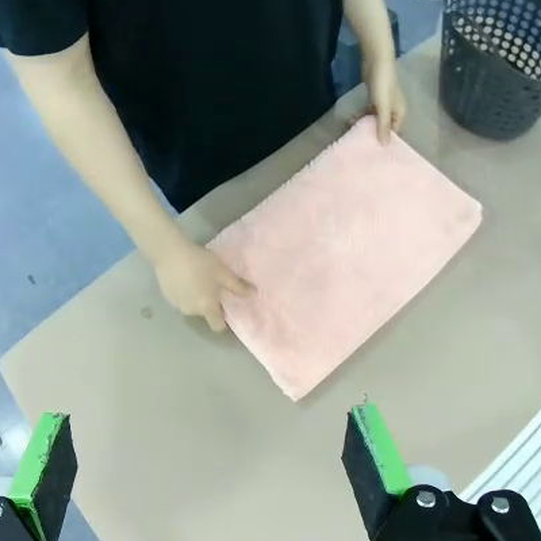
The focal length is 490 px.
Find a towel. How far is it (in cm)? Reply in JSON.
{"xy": [344, 244], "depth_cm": 71.3}
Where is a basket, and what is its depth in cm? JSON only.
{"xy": [513, 53], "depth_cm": 72.6}
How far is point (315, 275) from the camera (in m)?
0.708
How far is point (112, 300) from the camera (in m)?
0.760
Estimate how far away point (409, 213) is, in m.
0.706
